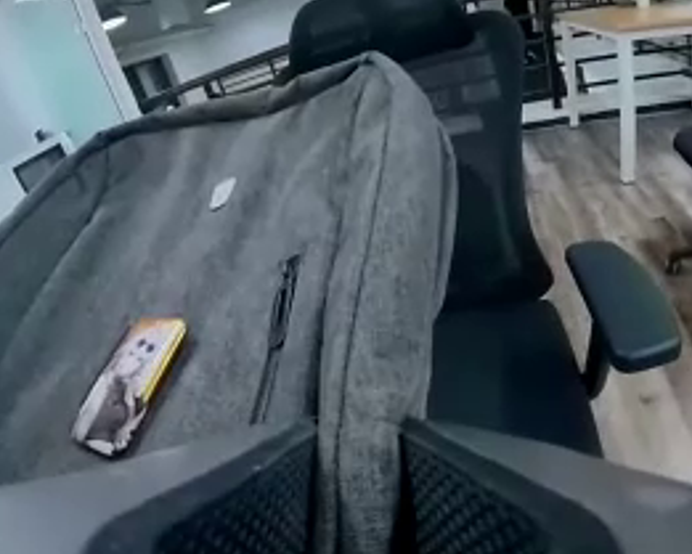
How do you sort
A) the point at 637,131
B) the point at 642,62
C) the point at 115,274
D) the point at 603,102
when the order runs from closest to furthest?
the point at 115,274 → the point at 637,131 → the point at 603,102 → the point at 642,62

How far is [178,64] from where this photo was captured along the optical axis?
5.842 meters

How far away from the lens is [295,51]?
2.359ft

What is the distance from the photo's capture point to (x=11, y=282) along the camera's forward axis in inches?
7.76

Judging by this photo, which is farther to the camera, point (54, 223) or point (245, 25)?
point (245, 25)

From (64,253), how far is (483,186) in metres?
0.704

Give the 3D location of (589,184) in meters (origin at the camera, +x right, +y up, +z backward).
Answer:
(1.286, 0.470, -1.878)

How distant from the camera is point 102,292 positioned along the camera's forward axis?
20.5cm

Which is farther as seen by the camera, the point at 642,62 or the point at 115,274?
the point at 642,62

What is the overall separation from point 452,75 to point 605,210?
1404 mm

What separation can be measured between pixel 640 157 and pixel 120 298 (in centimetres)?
257.3

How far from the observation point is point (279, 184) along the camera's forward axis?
194mm

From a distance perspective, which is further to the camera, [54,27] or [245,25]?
[245,25]

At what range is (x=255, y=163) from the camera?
0.214 metres

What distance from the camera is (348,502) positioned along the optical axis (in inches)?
4.01

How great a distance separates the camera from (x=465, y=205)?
76.7 cm

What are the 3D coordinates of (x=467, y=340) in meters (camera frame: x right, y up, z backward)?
(0.239, -0.128, -0.772)

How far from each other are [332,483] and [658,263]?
5.562ft

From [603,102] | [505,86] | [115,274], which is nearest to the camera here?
[115,274]

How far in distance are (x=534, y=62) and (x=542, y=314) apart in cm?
274.5

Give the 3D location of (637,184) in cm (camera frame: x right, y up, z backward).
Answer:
(148.1, 44.5, -172.8)

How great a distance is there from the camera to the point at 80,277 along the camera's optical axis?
0.694 ft

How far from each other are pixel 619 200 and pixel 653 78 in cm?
188.1
